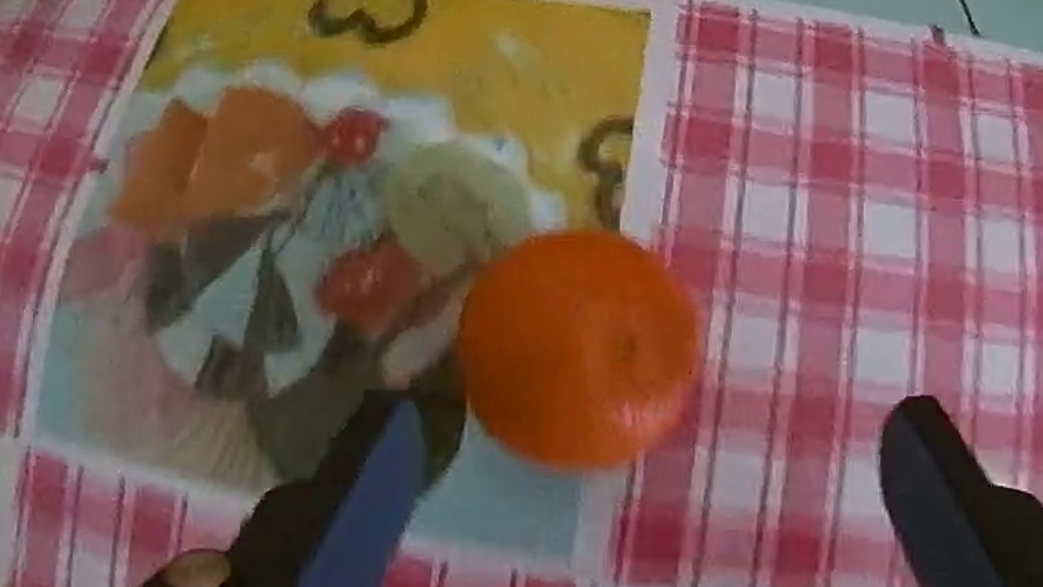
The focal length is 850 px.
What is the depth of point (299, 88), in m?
0.171
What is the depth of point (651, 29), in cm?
18.5
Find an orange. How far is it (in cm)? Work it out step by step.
Position in the image: (582, 347)
Edges: (451, 351), (703, 351)
Size in pixels = 703 - 451 = 252 px
True size: about 4.0 cm
Depth = focal length * true size / size in pixels = 850 * 4.0 / 252 = 13.5 cm
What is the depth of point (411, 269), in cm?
15.9
